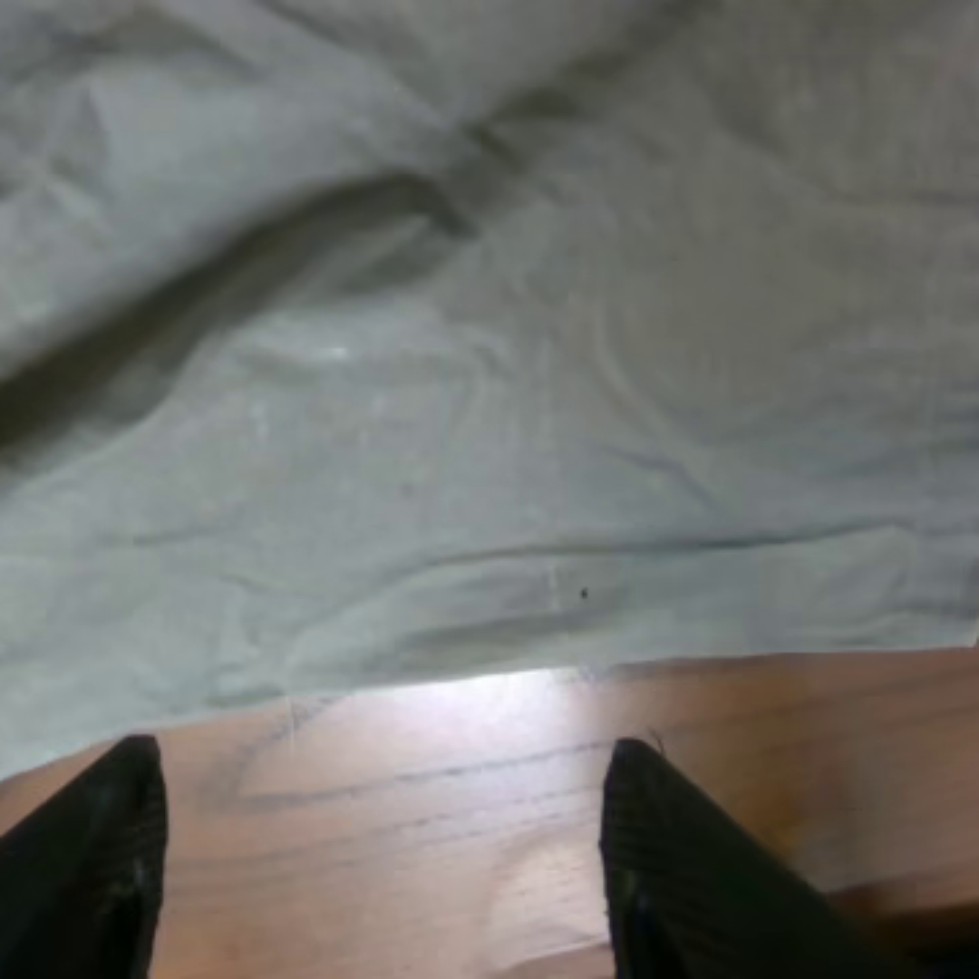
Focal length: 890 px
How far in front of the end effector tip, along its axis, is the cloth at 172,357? 128mm.
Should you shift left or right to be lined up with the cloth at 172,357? Left.
